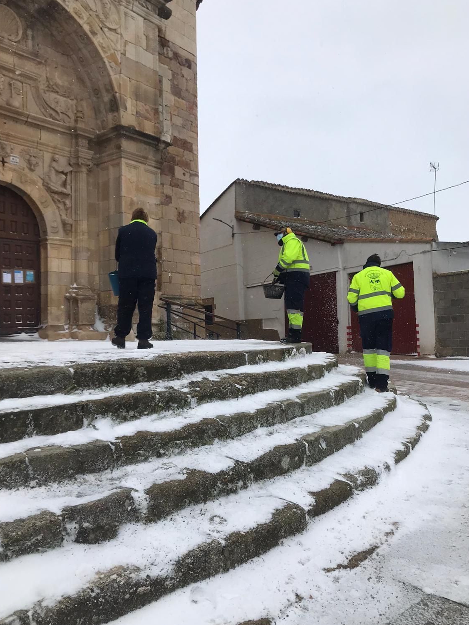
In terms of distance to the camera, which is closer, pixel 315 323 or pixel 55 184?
pixel 55 184

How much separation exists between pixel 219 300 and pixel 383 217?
950cm

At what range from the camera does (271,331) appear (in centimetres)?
1657

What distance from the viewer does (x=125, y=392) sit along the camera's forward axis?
265 centimetres

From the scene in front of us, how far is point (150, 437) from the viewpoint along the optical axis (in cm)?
234

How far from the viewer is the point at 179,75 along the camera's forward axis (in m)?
9.51

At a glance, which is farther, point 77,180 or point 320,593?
point 77,180

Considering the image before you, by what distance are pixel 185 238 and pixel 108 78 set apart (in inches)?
127

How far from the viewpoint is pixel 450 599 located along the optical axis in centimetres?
175

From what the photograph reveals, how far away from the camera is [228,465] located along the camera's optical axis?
233 centimetres

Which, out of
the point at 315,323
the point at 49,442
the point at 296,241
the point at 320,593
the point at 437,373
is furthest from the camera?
the point at 315,323

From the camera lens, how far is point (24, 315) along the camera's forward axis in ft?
23.5

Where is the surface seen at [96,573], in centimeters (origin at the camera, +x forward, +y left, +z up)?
(162, 50, -95)

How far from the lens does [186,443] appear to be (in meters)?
2.48

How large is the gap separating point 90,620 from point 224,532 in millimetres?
635

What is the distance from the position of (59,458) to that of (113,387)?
2.57 feet

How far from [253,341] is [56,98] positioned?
526cm

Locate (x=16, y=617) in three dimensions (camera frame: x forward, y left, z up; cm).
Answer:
(140, 68, -95)

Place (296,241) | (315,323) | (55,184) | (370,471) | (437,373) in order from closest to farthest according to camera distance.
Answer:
(370,471)
(296,241)
(55,184)
(437,373)
(315,323)

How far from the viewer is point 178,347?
4.72m

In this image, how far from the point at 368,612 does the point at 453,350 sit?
456 inches

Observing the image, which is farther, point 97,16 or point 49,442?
point 97,16

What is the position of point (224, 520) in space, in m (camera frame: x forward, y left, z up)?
(2.05, 0.05, -0.96)
